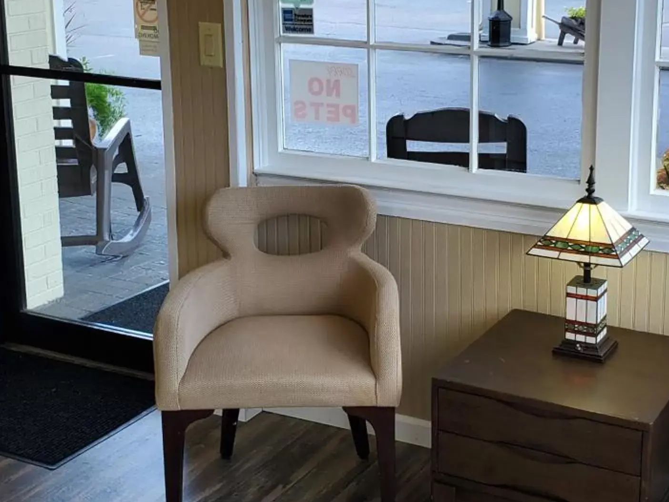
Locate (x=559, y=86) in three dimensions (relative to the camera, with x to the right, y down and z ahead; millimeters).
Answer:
(637, -465, 3106)

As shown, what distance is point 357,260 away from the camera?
332 centimetres

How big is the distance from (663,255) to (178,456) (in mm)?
1413

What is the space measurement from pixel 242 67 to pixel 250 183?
388 mm

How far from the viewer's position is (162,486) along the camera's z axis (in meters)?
3.39

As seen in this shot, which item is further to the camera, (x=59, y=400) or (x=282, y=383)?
(x=59, y=400)

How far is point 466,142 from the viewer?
10.8ft

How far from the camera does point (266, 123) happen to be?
11.8 ft

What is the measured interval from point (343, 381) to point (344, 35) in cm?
109

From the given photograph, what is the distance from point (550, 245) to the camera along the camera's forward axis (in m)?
2.82

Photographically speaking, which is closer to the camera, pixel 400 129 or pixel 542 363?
pixel 542 363

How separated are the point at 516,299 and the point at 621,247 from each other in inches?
22.4

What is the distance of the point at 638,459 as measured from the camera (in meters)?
2.56

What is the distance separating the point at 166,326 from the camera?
305 centimetres

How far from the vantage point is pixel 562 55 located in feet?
10.0

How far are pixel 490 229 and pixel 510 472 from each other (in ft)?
2.58

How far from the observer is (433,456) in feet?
9.42

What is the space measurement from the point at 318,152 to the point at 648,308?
1.15 meters

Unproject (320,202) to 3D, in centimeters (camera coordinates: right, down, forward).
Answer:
(-4, -15, 338)

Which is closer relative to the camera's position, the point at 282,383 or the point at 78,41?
the point at 282,383

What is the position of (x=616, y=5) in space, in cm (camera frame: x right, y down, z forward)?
(76, -66, 291)
